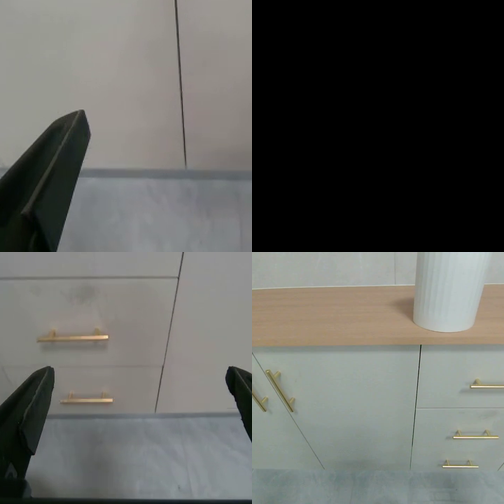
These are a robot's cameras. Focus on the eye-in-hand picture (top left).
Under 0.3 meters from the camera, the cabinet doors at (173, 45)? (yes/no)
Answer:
no
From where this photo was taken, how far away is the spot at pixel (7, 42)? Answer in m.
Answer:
0.547 meters
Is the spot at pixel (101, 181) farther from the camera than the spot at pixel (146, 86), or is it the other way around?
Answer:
the spot at pixel (101, 181)
